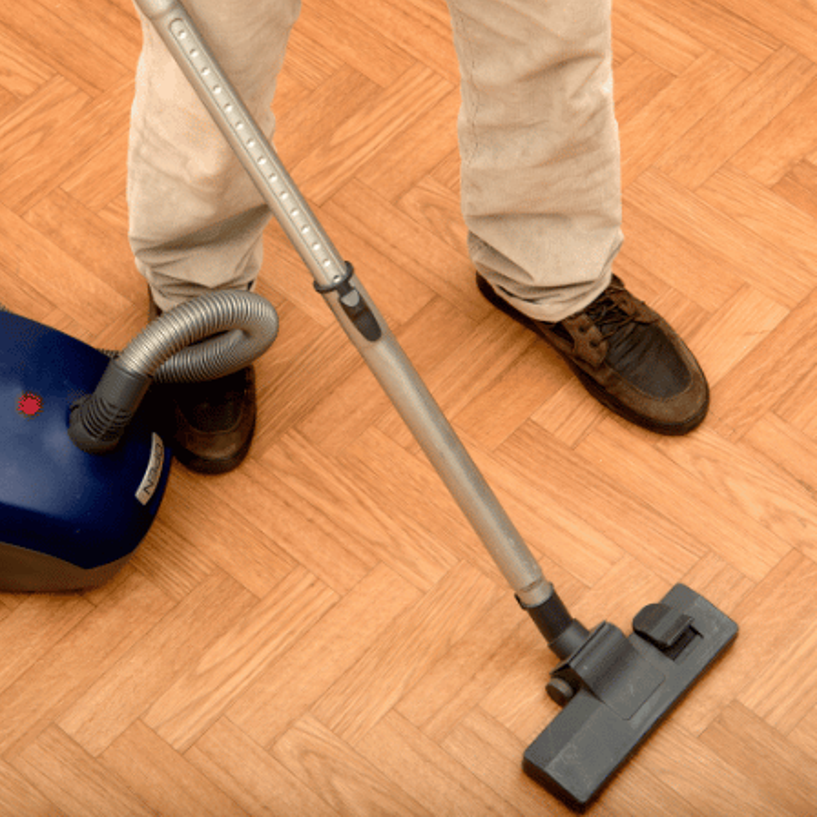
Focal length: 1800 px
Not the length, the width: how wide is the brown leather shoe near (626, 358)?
Approximately 11 centimetres
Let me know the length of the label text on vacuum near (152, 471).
Approximately 7 centimetres
